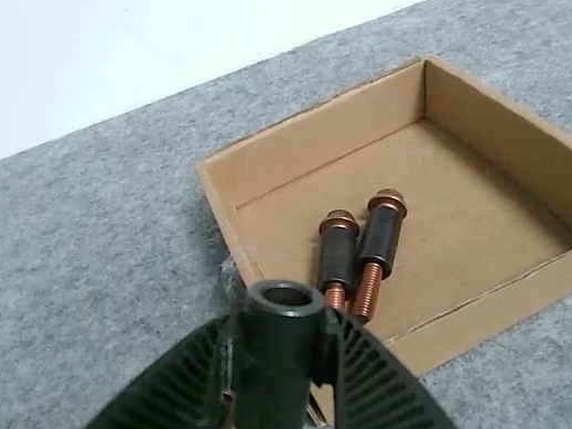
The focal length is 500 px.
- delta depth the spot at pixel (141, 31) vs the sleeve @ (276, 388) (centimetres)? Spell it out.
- twenty-nine centimetres
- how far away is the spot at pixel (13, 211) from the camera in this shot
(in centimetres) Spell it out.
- thirty-eight centimetres
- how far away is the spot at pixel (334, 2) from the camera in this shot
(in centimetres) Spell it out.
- forty-four centimetres
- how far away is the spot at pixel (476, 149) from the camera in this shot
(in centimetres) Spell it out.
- twenty-eight centimetres
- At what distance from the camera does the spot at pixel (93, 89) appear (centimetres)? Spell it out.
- forty-three centimetres
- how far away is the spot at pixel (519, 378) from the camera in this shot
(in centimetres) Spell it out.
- nineteen centimetres
